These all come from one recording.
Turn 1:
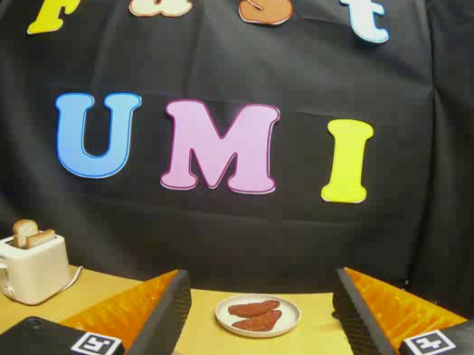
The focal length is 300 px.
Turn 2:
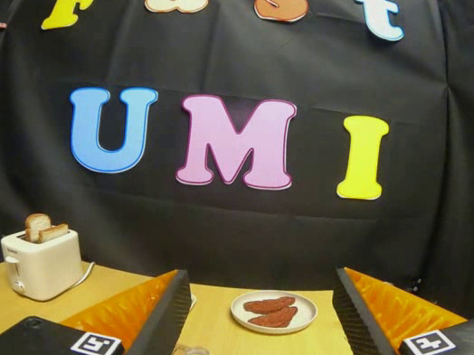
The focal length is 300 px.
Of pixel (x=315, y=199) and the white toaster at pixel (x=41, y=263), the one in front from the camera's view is the white toaster at pixel (x=41, y=263).
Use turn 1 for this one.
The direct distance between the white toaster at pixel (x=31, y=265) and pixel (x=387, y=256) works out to 106.7 centimetres.
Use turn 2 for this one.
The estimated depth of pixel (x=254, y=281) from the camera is 90.0 centimetres.
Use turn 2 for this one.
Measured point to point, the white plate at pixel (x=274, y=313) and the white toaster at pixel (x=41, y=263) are 55.2 centimetres apart.
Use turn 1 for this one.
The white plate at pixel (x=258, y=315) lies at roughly 64.4 centimetres from the camera.
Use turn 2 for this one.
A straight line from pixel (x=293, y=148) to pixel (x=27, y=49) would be 117.1 centimetres long.
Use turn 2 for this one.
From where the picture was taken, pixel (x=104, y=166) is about 90.0 centimetres away.
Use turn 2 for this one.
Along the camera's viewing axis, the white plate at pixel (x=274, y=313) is 62.9 centimetres out.
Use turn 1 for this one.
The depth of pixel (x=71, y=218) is 89.5 centimetres.
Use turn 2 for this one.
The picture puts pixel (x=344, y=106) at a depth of 87.4 centimetres.
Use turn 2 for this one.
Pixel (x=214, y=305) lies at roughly 67.5 centimetres from the camera.
